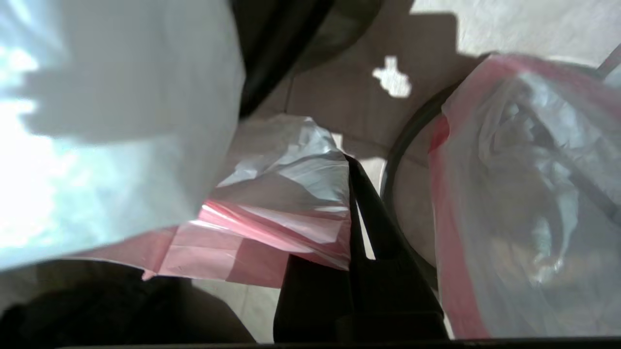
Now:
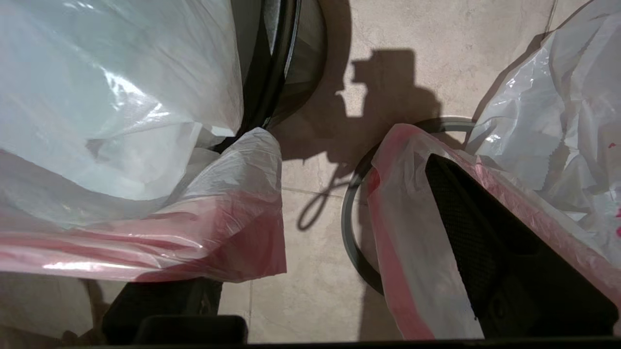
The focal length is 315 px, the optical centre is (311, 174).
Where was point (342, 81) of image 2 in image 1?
out of view
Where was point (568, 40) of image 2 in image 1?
out of view
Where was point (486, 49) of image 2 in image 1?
out of view
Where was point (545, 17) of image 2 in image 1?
out of view
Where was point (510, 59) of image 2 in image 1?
out of view
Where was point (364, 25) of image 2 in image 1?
out of view
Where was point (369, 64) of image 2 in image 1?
out of view
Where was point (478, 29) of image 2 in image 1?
out of view
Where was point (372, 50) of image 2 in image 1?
out of view
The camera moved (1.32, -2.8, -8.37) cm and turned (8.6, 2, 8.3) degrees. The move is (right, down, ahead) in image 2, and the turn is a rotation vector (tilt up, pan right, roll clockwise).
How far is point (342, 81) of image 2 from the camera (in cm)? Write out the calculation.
Match in image 1: out of view, so can't triangulate
Depth by eye ≈ 39.5 cm
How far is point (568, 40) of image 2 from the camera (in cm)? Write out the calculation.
Match in image 1: out of view, so can't triangulate
Depth by eye ≈ 31.0 cm
